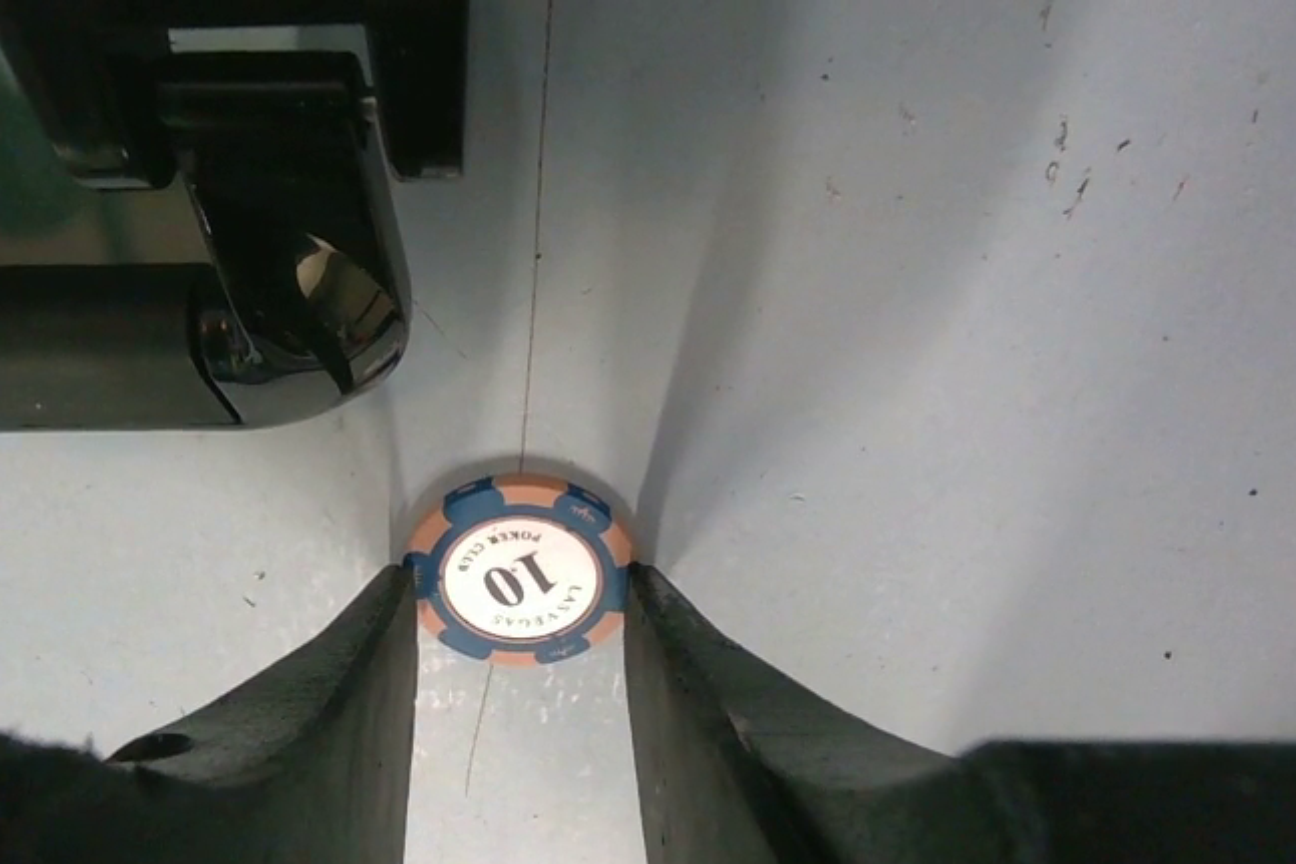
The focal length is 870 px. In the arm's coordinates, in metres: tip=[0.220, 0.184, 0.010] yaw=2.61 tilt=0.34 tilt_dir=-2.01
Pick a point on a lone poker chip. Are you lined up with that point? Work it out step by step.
Lone poker chip: pixel (520, 570)
Where the gripper would land: (523, 583)
Gap right in the picture ≈ -0.001 m
Gap up in the picture ≈ 0.004 m
Picture right, in the arm's axes = (cos(yaw), sin(yaw)) = (cos(2.61), sin(2.61)) = (-0.862, 0.507)
Picture up, in the arm's axes = (-sin(yaw), cos(yaw)) = (-0.507, -0.862)
Move = gap right · picture right + gap up · picture up = -0.001 · (-0.862, 0.507) + 0.004 · (-0.507, -0.862) = (-0.001, -0.004) m
Target = tip + move = (0.220, 0.184) + (-0.001, -0.004) = (0.219, 0.180) m
Length of the move = √((-0.001)² + (-0.004)²) = 0.004 m
Lined up (within 0.02 m)? 0.004 < 0.02, so yes
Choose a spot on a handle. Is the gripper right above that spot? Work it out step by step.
Handle: pixel (69, 371)
Where the gripper would land: (523, 583)
Gap right in the picture ≈ -0.055 m
Gap up in the picture ≈ 0.050 m
Picture right, in the arm's axes = (cos(yaw), sin(yaw)) = (cos(2.61), sin(2.61)) = (-0.862, 0.507)
Picture up, in the arm's axes = (-sin(yaw), cos(yaw)) = (-0.507, -0.862)
Move = gap right · picture right + gap up · picture up = -0.055 · (-0.862, 0.507) + 0.050 · (-0.507, -0.862) = (0.022, -0.071) m
Target = tip + move = (0.220, 0.184) + (0.022, -0.071) = (0.242, 0.113) m
Length of the move = √(0.022² + (-0.071)²) = 0.074 m
Lined up (within 0.02 m)? 0.074 ≥ 0.02, so no
